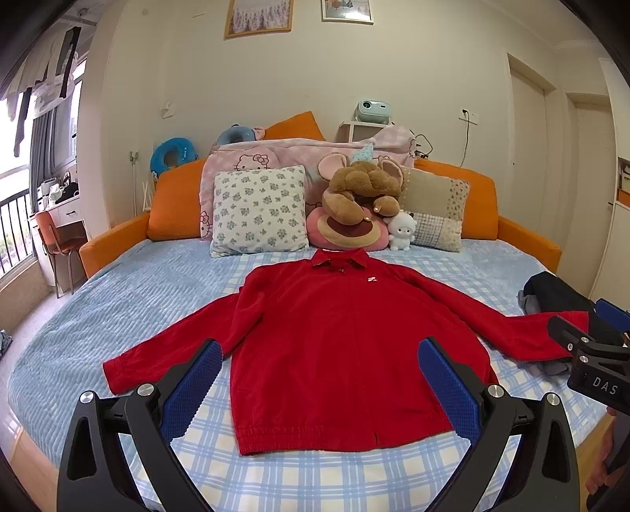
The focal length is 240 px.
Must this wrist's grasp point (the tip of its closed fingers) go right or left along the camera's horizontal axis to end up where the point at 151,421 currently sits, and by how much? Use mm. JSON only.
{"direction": "left", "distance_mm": 50}

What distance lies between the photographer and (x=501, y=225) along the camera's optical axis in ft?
3.648

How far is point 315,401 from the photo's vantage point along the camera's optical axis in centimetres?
33.6

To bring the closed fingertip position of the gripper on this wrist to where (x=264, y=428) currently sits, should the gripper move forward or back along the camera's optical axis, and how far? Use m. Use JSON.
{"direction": "forward", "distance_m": 0.161}

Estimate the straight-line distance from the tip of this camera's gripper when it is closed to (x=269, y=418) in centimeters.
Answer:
26.3

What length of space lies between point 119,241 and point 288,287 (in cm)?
88.1

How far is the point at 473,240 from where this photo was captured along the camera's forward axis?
114.0 centimetres

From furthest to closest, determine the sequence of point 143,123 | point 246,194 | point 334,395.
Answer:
1. point 143,123
2. point 246,194
3. point 334,395

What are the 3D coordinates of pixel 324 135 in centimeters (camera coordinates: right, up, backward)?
(4.4, 79.2, -125.9)

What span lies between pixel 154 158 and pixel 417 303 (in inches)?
63.86

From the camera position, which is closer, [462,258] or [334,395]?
[334,395]

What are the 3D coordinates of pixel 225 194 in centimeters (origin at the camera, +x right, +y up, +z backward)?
(-37.7, 31.5, -91.2)

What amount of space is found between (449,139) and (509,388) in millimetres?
1511

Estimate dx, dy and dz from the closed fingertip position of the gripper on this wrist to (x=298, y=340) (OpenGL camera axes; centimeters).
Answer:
(-3.7, -10.3, -33.9)

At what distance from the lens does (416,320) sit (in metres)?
0.497

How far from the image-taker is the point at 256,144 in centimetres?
108.9

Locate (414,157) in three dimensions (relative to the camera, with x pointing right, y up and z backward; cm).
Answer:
(55.0, 64.0, -118.0)

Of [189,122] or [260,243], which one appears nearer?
[260,243]

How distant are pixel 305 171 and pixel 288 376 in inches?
36.06

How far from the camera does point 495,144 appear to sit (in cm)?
123.1

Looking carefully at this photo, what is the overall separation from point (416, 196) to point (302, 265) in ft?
2.004

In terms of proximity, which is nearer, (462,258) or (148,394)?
(148,394)

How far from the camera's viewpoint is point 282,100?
1.165 metres

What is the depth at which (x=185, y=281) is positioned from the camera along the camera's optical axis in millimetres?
722

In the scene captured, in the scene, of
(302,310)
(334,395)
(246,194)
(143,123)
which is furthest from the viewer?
(143,123)

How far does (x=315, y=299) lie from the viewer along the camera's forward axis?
602mm

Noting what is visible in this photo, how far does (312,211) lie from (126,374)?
899 millimetres
